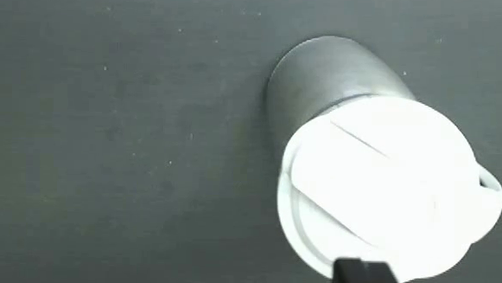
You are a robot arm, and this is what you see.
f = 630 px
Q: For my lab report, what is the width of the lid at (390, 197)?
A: 8.7 centimetres
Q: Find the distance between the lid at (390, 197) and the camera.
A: 26.8 centimetres
